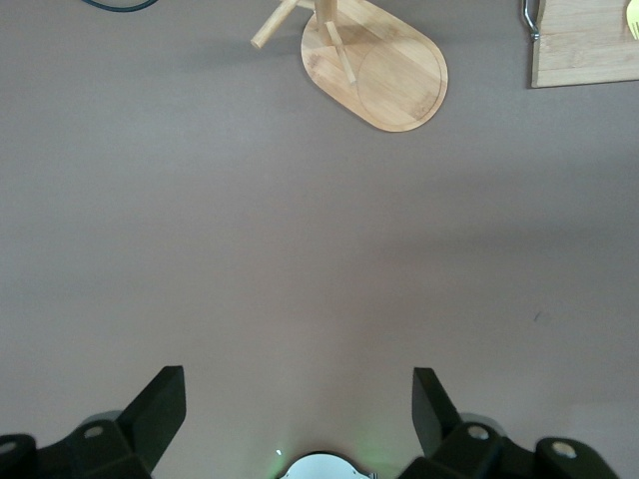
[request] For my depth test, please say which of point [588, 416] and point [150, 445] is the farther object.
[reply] point [588, 416]
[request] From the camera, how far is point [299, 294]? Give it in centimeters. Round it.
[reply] 64
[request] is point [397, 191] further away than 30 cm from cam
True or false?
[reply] true
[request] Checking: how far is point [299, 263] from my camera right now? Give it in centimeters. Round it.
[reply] 63
